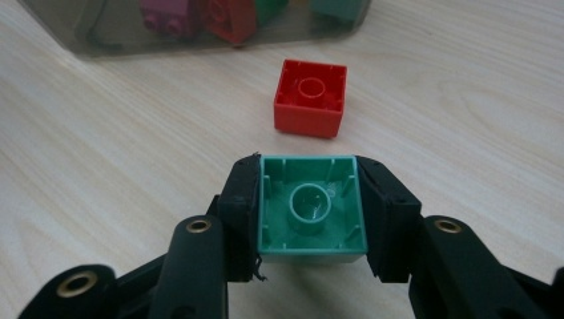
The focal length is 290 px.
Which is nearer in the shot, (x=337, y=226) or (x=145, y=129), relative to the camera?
(x=337, y=226)

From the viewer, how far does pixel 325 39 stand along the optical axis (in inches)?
7.54

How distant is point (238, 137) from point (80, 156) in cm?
8.0

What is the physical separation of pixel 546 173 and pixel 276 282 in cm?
14.0

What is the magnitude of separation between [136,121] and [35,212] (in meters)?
0.061

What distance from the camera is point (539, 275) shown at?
0.116m

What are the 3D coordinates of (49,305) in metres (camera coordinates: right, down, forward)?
(-0.039, 0.025, 0.048)

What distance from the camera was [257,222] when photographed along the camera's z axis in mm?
81

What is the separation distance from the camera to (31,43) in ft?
0.625

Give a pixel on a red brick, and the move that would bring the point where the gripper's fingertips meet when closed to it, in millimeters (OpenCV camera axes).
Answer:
(310, 99), offset (5, -35, 24)

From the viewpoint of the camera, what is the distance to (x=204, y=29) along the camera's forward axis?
170 millimetres

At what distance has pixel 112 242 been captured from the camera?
4.82 inches

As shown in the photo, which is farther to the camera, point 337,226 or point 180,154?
point 180,154

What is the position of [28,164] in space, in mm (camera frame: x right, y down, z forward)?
(-125, 3, 142)

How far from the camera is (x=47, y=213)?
12.9cm

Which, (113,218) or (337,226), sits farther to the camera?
(113,218)

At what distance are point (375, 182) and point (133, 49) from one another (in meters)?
0.167

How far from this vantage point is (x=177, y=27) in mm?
165
